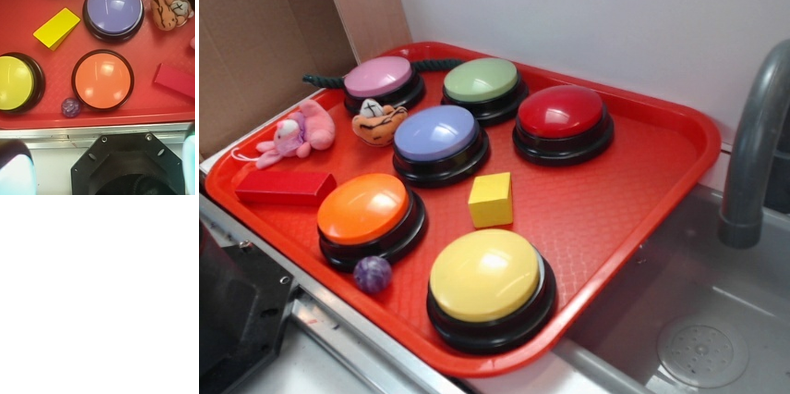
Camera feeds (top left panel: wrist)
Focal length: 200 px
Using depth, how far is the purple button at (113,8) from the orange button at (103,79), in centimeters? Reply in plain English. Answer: Somewhere around 9.4 centimetres.
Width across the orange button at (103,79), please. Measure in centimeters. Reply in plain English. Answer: I'd say 8.1 centimetres.
